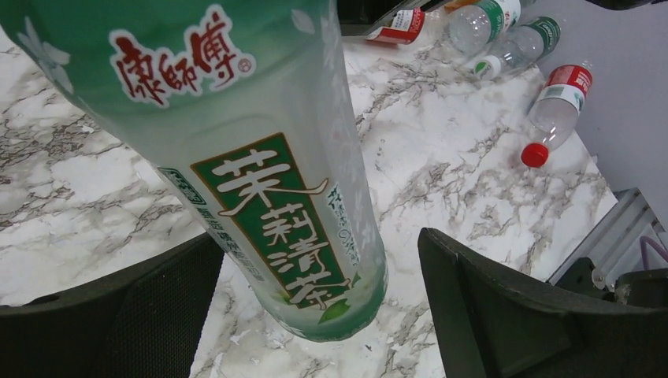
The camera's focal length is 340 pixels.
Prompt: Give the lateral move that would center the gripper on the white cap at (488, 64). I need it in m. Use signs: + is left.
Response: -0.217

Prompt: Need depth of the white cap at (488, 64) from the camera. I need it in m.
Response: 0.466

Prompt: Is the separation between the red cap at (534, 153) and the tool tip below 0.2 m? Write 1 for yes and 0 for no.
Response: 0

